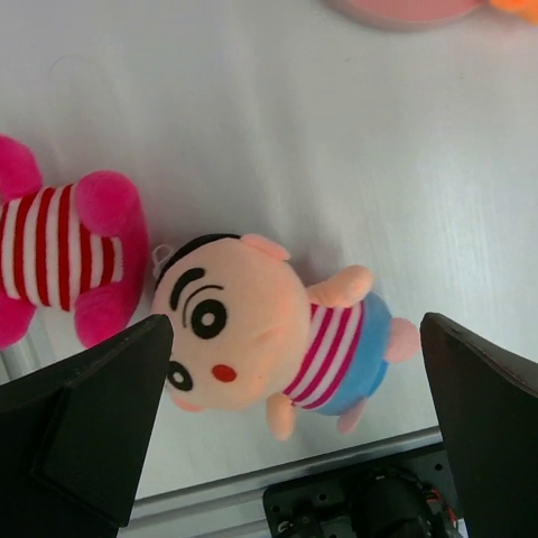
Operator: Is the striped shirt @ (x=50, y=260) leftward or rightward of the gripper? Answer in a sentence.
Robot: The lateral correction needed for the striped shirt @ (x=50, y=260) is to the left.
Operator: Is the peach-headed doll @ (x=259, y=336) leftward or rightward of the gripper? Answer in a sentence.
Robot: The lateral correction needed for the peach-headed doll @ (x=259, y=336) is to the left.
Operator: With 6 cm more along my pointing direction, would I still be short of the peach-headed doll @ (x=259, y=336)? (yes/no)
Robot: no
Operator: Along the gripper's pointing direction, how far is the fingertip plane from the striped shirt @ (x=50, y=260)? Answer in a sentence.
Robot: The striped shirt @ (x=50, y=260) lies ahead of the gripper tips, along the gripper axis, by 92 mm.
